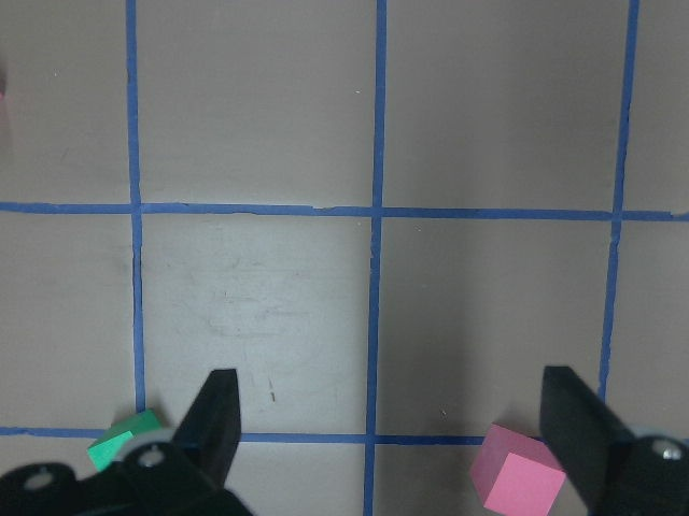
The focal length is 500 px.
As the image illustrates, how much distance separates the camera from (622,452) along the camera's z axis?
0.106 m

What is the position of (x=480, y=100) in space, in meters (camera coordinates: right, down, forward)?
(0.123, -0.151, 0.488)

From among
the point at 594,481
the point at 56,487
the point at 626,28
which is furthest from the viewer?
the point at 626,28

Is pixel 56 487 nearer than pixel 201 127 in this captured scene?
Yes

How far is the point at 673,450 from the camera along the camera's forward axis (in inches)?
3.78

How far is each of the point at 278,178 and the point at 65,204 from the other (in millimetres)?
214

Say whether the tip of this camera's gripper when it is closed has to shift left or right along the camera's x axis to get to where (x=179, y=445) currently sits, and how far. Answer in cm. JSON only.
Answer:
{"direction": "left", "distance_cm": 4.9}

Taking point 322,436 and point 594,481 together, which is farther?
point 322,436

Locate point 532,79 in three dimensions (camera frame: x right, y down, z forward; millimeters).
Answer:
(173, -172, 486)

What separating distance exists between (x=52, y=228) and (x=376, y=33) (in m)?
0.373

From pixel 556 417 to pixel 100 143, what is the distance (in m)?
0.494

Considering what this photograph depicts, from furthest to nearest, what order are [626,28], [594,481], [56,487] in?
[626,28]
[594,481]
[56,487]

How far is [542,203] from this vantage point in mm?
500

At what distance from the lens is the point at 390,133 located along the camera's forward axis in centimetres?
49.2

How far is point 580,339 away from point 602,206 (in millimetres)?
136

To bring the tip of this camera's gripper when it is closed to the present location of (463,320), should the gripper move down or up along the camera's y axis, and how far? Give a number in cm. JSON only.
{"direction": "down", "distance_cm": 2.7}

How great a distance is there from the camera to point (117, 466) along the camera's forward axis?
97 mm

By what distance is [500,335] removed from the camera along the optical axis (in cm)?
51.6

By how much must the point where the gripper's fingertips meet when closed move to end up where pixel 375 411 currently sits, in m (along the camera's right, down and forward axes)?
(0.011, 0.123, 0.366)

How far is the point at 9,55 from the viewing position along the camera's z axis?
483 mm

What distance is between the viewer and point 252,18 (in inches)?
18.88

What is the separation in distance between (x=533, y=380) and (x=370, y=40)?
378 millimetres

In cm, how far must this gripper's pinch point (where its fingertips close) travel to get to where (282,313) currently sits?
36.4

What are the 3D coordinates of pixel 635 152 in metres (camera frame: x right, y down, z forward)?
(0.278, -0.103, 0.494)

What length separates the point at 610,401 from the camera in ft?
1.721

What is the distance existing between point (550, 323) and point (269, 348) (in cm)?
28.9

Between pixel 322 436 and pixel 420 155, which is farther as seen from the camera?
pixel 322 436
